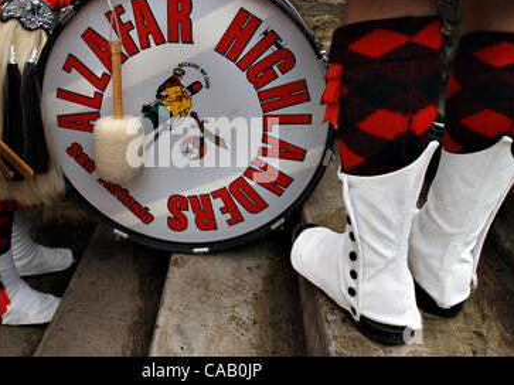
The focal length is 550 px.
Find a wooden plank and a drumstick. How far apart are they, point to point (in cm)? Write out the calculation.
Wooden plank: pixel (231, 303), depth ~ 109.0 cm
Drumstick: pixel (116, 132), depth ~ 103.1 cm
Difference across the image ~ 40.0 cm
Depth difference = 109.0 - 103.1 = 5.9 cm
Total distance = sqrt(difference across the image**2 + depth difference**2) = sqrt(40.0**2 + 5.9**2) = 40.4 cm
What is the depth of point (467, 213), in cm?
85.0
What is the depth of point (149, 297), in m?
1.247
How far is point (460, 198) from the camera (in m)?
0.850
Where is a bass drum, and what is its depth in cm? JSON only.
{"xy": [193, 106], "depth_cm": 112.0}
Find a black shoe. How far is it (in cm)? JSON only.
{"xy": [384, 331], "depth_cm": 86.0}
